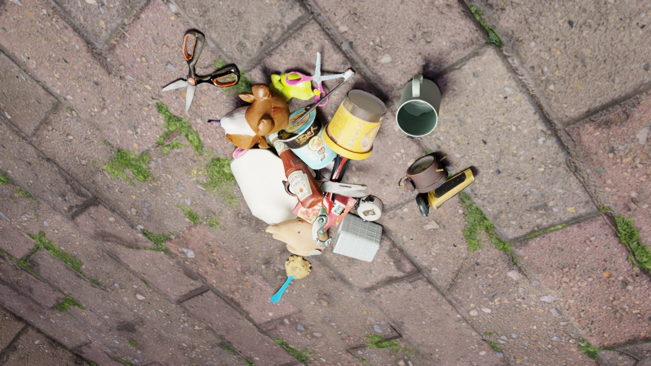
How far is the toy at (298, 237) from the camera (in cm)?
127.6
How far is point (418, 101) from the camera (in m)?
0.90
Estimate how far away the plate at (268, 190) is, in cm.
126.2
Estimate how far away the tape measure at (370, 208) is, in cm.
122.1
